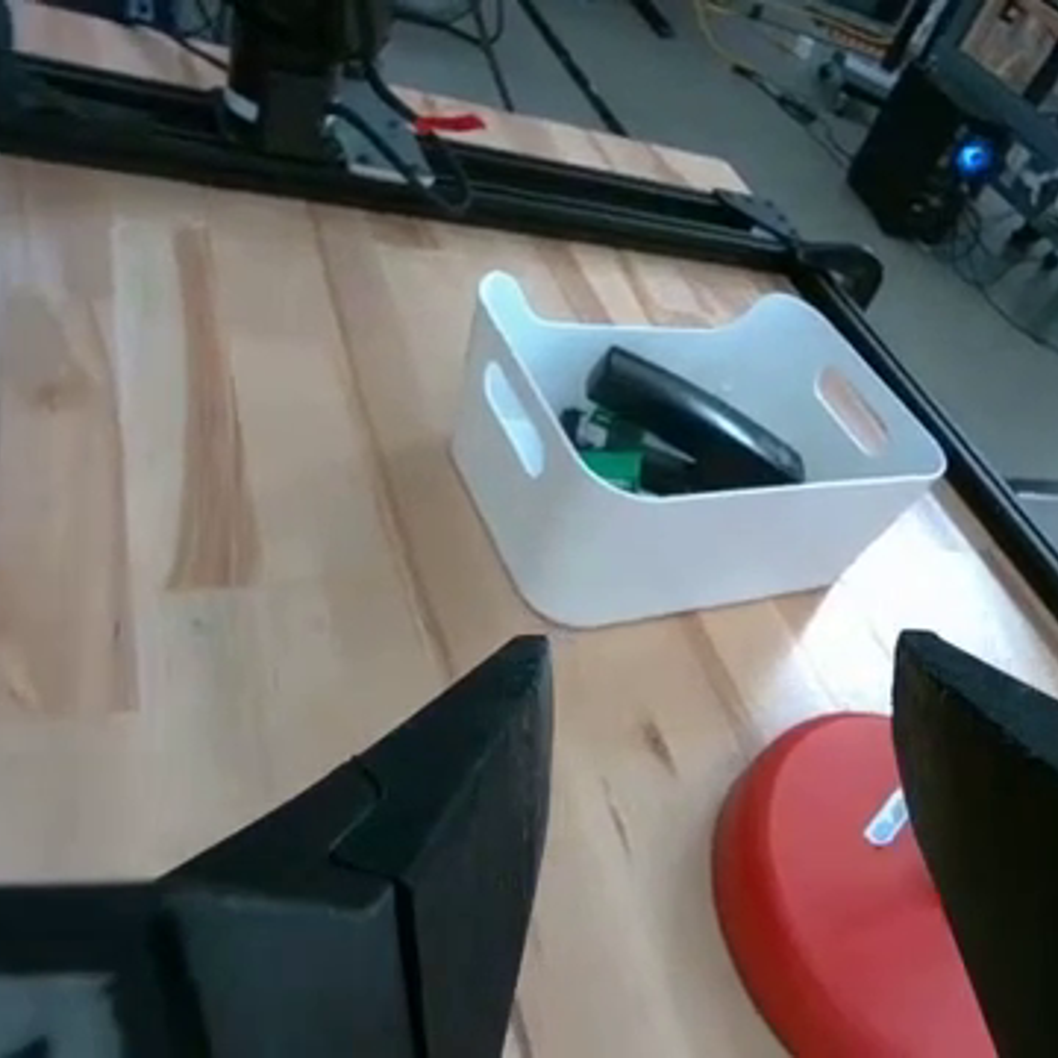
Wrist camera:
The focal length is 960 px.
- I'm curious how wide the white bin is. A rough figure will do. Don't use digits.
- Two hundred nine millimetres
- Say the depth of the white bin. A rough figure will do. Don't use digits.
- Three hundred fifty-eight millimetres
